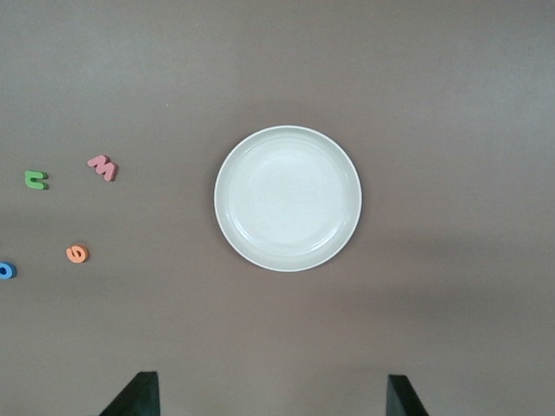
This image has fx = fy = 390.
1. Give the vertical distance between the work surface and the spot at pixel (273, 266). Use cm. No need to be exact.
2
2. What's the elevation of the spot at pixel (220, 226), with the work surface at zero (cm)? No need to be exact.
2
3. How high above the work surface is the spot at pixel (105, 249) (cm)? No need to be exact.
0
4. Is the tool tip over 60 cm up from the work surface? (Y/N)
N
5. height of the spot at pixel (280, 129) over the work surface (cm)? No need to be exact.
2
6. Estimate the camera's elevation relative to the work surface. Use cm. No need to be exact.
54
